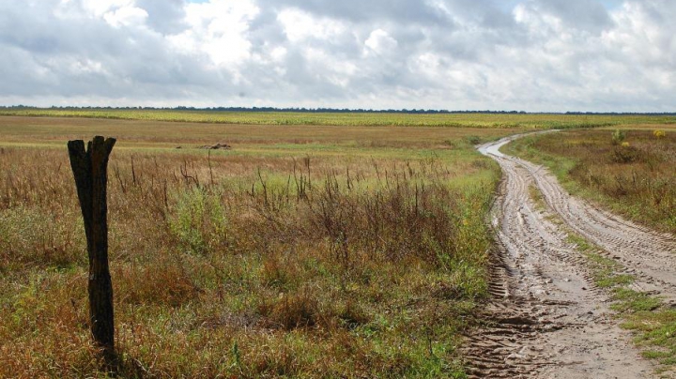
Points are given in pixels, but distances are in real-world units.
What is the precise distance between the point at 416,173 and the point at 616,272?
1663cm

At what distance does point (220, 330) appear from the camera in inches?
257

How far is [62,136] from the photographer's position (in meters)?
66.2

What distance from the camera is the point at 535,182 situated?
1015 inches

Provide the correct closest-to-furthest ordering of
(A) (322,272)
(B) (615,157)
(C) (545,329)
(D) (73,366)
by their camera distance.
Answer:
(D) (73,366) → (C) (545,329) → (A) (322,272) → (B) (615,157)

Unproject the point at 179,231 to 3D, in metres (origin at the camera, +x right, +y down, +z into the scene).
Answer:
(-3.25, 0.86, 11.60)

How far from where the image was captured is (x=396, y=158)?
40.2 m

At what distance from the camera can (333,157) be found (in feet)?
133

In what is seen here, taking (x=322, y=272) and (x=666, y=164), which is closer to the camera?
(x=322, y=272)

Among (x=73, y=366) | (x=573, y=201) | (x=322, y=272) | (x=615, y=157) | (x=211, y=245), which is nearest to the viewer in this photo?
(x=73, y=366)

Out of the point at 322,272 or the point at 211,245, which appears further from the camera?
the point at 211,245

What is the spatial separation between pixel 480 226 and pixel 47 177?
13711mm

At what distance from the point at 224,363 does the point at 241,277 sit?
3.59 metres

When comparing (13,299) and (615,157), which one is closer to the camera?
(13,299)

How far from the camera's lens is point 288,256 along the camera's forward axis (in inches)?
397

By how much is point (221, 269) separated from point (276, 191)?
9.06 m

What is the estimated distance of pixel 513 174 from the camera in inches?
1186

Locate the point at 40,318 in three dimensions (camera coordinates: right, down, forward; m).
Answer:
(-3.57, 1.55, 6.77)

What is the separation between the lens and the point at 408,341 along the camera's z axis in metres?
6.71

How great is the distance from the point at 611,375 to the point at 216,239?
25.1 feet

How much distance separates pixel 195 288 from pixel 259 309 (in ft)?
4.82

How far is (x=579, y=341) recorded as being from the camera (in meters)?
7.01

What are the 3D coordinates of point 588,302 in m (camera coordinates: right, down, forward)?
(3.82, 1.73, 8.62)
